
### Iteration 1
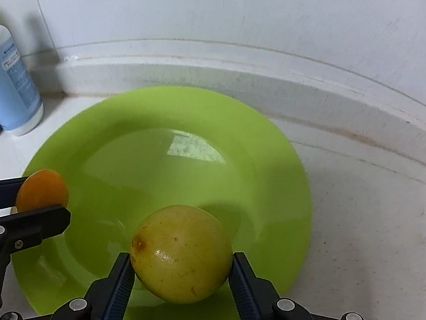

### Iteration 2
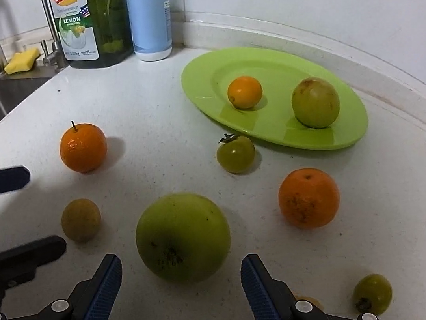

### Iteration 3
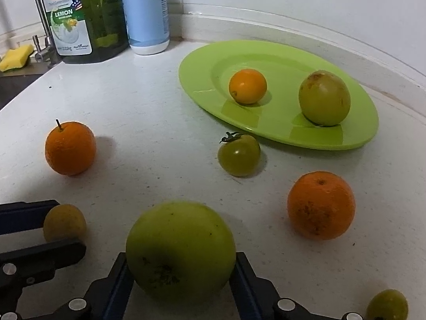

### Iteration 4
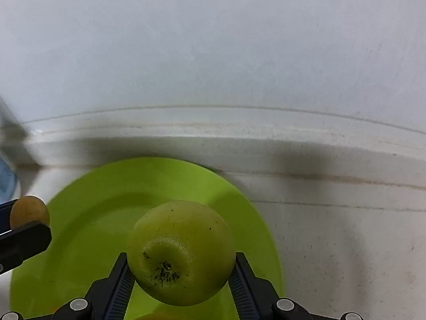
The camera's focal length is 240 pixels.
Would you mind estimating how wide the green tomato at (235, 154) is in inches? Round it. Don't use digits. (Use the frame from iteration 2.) one inch
